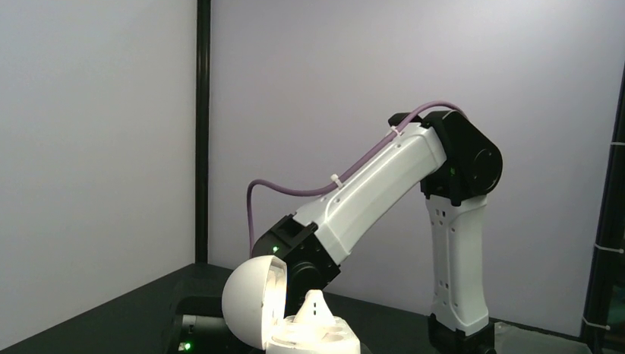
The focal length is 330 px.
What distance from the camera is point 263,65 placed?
0.948 m

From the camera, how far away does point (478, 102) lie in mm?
753

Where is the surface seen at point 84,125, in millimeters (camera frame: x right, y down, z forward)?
(-494, -111, 710)

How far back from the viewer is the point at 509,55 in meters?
0.724

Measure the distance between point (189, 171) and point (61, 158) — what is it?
37.7 centimetres

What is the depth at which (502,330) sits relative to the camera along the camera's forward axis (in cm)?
72.3

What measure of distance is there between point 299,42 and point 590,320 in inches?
36.64

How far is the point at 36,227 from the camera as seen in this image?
25.18 inches

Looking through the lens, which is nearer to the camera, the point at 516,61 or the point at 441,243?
the point at 441,243

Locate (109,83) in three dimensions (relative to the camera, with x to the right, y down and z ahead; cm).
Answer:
(-46.5, -21.3, 75.2)

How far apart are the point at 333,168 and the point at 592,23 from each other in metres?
0.629

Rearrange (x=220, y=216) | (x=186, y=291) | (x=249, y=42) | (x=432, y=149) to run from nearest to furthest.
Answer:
1. (x=186, y=291)
2. (x=432, y=149)
3. (x=249, y=42)
4. (x=220, y=216)

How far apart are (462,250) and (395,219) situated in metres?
0.418

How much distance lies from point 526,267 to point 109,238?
978mm

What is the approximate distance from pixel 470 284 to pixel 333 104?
57.7 cm

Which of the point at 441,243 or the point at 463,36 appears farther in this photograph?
the point at 463,36

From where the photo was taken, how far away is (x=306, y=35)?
0.890m

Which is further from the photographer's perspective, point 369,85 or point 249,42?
point 249,42

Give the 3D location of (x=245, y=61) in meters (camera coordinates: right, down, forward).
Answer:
(-0.196, -0.339, 0.968)

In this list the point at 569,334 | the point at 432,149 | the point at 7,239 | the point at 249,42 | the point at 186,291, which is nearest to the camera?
the point at 186,291

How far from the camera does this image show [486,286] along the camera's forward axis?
77.9cm

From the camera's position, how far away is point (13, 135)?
1.947 ft

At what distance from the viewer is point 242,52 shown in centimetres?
96.9
